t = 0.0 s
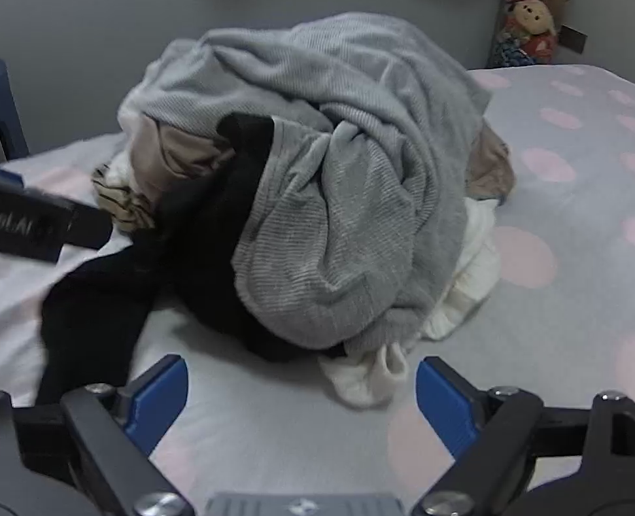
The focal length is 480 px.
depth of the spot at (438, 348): 0.33 m
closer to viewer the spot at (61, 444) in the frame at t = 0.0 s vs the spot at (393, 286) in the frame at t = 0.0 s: The spot at (61, 444) in the frame at t = 0.0 s
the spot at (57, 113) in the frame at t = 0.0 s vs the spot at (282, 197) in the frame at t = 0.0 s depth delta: 0.89 m
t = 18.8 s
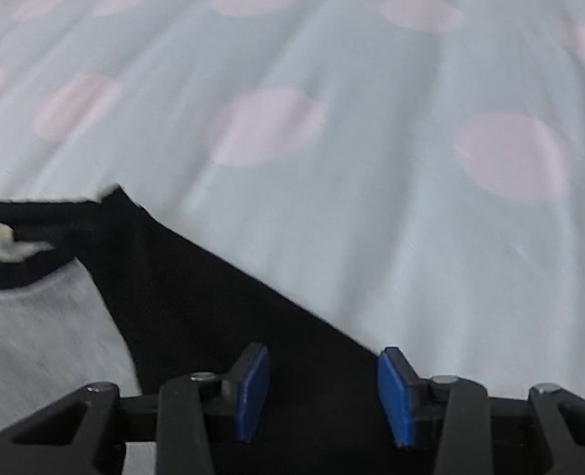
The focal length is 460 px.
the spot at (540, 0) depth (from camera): 0.36 m
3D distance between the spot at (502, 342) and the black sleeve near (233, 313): 0.11 m
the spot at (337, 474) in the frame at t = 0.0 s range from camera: 0.26 m
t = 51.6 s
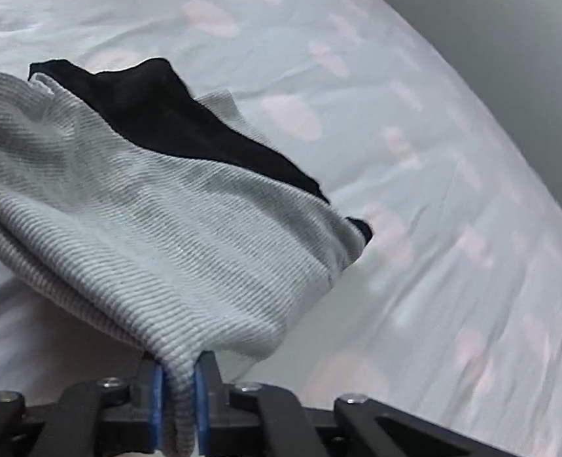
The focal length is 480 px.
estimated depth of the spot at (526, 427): 0.43 m
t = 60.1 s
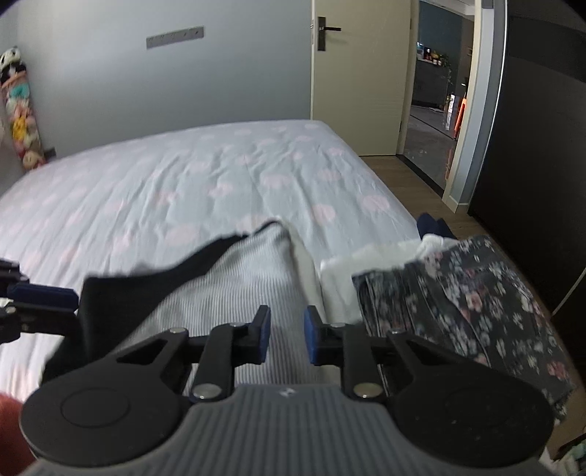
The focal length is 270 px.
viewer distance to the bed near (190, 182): 0.73 m
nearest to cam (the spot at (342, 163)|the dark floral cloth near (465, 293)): The dark floral cloth near (465, 293)
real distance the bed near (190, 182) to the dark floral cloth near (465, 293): 0.71 m
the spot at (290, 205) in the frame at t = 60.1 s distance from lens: 0.63 m
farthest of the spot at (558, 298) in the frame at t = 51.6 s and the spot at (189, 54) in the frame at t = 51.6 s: The spot at (558, 298) in the frame at t = 51.6 s
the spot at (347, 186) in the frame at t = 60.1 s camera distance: 0.71 m
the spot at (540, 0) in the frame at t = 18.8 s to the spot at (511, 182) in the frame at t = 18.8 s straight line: 0.27 m
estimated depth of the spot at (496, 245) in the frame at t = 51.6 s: 0.63 m
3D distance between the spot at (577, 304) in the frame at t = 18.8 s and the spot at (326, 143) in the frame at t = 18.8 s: 0.16 m
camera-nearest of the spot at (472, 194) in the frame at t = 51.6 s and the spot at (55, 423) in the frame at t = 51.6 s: The spot at (55, 423) in the frame at t = 51.6 s
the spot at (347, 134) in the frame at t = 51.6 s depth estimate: 0.52 m
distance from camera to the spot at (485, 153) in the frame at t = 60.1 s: 1.24 m
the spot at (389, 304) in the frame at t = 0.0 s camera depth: 0.27 m
